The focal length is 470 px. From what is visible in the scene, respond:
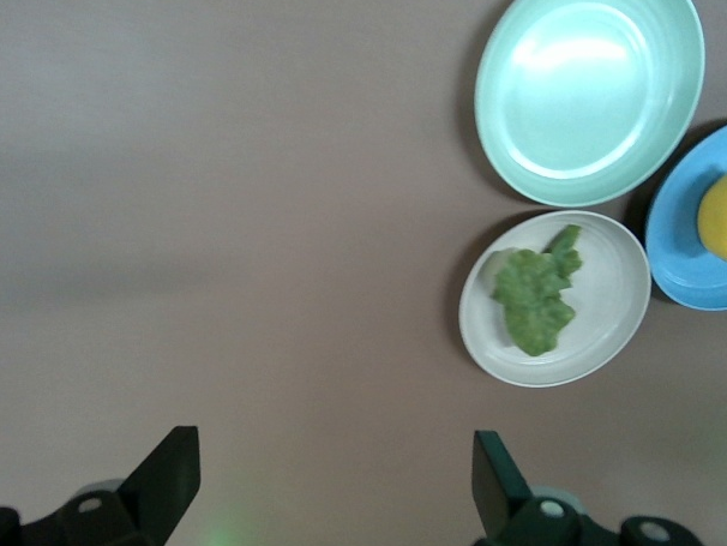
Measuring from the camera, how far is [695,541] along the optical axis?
3.63 inches

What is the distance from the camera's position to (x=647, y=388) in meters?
0.54

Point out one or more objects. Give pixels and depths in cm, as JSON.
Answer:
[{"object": "lemon", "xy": [725, 213], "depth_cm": 41.8}, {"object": "lettuce", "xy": [535, 292], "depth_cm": 44.0}, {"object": "beige plate", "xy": [607, 319], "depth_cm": 49.5}]

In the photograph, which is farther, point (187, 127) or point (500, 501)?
point (187, 127)

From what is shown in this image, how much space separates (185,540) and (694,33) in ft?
2.51

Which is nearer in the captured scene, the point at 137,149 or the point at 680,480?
the point at 137,149

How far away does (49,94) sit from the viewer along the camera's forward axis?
1.258 ft

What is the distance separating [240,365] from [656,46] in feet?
1.62

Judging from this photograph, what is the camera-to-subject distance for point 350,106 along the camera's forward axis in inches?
15.92

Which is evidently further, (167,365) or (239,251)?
(167,365)

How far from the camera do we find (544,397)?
0.54 m

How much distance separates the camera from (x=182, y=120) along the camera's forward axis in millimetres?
398

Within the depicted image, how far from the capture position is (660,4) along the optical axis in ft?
1.26

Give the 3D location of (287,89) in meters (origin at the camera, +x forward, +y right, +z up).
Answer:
(0.396, -0.065, 0.156)

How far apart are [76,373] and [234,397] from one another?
0.538 feet

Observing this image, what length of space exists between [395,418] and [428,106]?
0.34 metres

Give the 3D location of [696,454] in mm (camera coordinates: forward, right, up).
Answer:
(589, 429, -234)

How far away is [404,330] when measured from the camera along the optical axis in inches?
19.35
